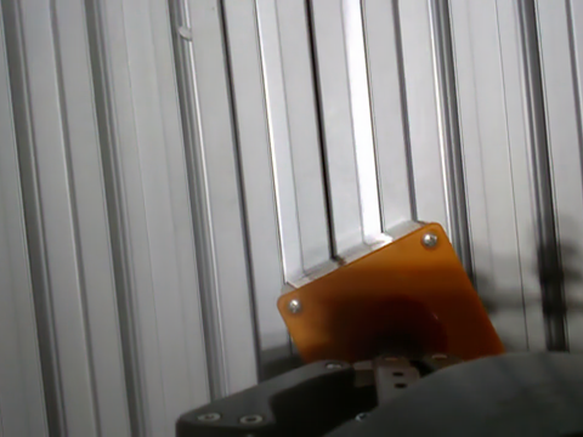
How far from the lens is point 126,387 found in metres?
0.299

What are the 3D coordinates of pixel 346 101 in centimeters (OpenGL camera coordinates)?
(2.9, 6.2, -29.1)

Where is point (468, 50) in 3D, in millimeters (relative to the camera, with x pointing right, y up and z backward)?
(93, 88, -288)

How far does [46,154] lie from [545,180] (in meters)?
0.265

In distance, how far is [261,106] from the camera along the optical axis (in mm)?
293

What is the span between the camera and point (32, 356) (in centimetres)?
30.1

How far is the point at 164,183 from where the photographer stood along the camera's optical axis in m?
0.296

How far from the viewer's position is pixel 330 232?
294 mm

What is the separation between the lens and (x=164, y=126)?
29.6cm

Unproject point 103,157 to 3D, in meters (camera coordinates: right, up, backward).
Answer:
(-0.100, 0.033, -0.297)

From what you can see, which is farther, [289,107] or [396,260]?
[289,107]

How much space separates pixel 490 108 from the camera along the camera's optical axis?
0.944ft

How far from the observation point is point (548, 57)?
0.938 ft

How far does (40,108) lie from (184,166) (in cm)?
8.3

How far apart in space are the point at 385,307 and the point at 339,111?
0.113 metres

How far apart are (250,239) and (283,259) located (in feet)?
0.067

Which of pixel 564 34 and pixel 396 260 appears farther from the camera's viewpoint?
pixel 564 34

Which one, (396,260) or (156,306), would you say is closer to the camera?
(396,260)

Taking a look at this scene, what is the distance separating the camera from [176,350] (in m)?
0.297

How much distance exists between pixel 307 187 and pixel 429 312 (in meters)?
0.098

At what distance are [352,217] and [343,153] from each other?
0.035 m
